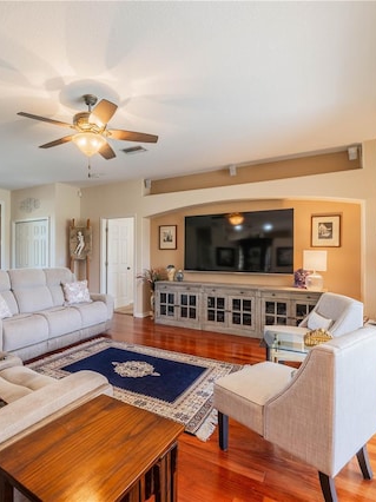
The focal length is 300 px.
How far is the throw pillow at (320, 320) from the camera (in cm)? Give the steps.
Endpoints: (306, 320), (332, 320)
Actual size ≈ 25.9 cm
Size in the image = 332 - 306 = 26 px
Depth = focal length * actual size / size in the image = 300 * 25.9 / 26 = 298.8 cm
